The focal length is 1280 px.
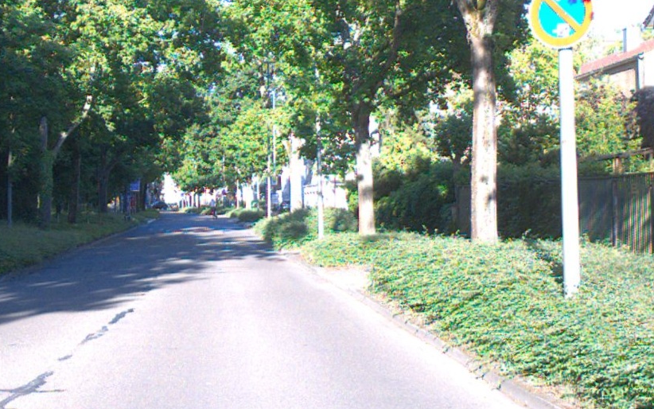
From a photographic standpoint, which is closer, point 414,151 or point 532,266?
point 532,266

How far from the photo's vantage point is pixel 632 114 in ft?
140

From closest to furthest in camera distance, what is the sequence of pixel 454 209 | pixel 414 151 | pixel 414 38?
pixel 414 38 → pixel 454 209 → pixel 414 151

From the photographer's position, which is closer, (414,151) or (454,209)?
(454,209)

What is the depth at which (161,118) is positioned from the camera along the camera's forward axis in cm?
6485

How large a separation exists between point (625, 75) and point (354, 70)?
18193 mm

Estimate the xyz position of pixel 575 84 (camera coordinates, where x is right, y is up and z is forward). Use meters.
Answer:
(8.69, 4.00, 45.59)

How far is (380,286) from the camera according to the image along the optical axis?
2049 cm

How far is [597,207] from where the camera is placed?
2705 cm

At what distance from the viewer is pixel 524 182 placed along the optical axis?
32.7 meters

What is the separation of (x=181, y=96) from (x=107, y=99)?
25972 millimetres

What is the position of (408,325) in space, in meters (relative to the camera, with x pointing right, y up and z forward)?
(1.02, -1.45, 16.29)

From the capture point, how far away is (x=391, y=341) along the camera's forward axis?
14084 millimetres

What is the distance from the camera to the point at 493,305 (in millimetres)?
13091

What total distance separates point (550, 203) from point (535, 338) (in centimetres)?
1971

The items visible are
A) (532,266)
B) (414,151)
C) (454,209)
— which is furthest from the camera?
(414,151)

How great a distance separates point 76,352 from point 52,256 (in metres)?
25.0

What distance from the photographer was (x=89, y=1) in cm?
4909

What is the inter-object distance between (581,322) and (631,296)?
17.3 inches

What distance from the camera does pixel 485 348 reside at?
12.6 metres

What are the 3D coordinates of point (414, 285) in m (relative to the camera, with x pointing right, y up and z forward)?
(1.14, -1.01, 16.94)

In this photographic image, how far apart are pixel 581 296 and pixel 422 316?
558 cm

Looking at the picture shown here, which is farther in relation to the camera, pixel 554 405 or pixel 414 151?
pixel 414 151
